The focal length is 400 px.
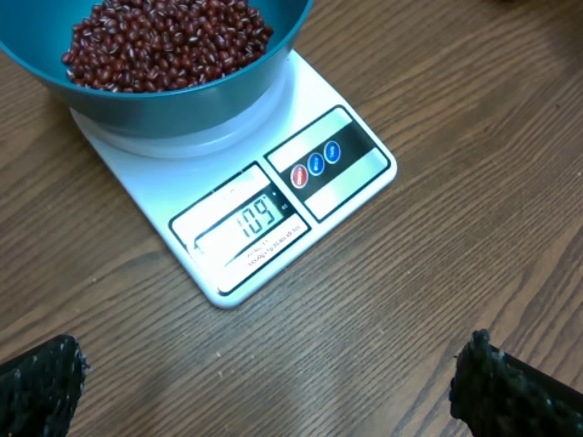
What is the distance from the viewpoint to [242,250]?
23.1 centimetres

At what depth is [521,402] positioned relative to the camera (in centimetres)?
7.4

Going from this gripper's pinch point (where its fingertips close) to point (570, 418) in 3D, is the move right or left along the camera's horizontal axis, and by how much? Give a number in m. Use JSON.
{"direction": "right", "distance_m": 0.048}

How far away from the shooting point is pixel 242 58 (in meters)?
0.237

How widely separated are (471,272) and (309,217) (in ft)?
0.371

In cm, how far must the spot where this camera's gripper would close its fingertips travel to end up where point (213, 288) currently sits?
13.3

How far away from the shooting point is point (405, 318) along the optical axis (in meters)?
0.244

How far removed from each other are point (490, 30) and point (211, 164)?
0.270 meters

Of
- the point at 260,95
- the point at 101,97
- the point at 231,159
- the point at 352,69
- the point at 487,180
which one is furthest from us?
the point at 352,69

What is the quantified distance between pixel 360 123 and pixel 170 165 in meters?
0.128

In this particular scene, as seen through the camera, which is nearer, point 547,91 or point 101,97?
point 101,97

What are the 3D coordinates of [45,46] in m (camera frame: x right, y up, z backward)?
(-0.140, 0.098, -0.218)

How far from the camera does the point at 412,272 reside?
10.04 inches

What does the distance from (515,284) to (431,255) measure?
0.187 ft

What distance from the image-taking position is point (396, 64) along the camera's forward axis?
1.036ft

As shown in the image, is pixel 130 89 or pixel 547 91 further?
pixel 547 91

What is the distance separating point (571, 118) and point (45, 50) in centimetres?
37.2

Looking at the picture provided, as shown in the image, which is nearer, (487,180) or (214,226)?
(214,226)

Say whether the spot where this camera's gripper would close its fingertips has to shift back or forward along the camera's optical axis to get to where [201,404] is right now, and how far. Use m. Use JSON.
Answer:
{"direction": "forward", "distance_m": 0.119}

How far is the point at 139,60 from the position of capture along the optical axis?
0.753 feet

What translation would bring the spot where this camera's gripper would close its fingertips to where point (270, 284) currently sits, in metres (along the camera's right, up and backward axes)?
(-0.009, -0.007, -0.147)

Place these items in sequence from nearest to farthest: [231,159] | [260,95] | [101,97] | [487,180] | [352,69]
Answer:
[101,97]
[260,95]
[231,159]
[487,180]
[352,69]

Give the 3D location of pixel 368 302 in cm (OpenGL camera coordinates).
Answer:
(4.7, -5.2, -24.5)

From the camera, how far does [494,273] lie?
26.1cm

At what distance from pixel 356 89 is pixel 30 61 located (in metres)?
0.213

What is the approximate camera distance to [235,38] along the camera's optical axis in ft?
0.797

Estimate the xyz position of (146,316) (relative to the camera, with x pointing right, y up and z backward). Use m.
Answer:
(-0.085, -0.057, -0.228)
